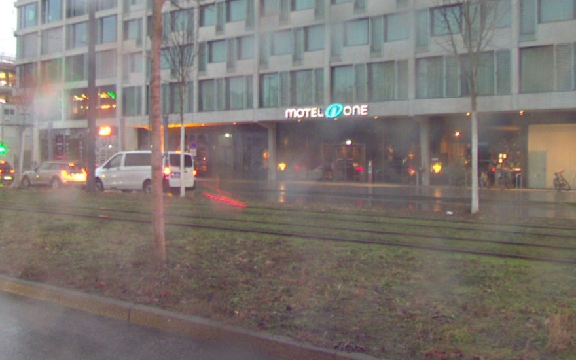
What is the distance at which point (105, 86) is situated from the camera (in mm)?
58002

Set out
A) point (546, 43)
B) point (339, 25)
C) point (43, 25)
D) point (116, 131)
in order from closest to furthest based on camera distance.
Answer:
point (546, 43) < point (339, 25) < point (116, 131) < point (43, 25)

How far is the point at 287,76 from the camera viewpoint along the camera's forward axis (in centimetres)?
4470

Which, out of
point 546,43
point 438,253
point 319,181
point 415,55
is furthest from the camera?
point 319,181

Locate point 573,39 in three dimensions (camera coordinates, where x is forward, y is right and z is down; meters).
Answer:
(34.93, 14.35, -6.99)

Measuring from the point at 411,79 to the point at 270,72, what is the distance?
33.9 ft

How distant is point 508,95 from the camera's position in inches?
1444

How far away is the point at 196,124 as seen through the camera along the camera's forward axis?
4894 cm

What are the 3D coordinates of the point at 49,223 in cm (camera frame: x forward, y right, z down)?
(1252, -473, 85)

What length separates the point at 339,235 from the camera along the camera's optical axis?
10.9m

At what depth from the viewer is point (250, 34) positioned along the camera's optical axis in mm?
46185

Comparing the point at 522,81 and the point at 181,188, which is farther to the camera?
the point at 522,81

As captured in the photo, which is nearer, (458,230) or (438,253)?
(438,253)

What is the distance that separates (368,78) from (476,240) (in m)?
31.5

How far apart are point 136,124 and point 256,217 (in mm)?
40665

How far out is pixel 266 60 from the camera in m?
45.5

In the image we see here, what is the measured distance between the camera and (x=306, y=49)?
44.1 m

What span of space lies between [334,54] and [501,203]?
15682mm

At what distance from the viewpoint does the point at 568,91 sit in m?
35.1

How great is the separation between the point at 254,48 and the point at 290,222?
34.2m

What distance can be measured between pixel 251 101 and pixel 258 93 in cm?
81

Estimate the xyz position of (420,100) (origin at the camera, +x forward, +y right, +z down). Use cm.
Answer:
(3938, 765, -458)

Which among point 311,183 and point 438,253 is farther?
point 311,183
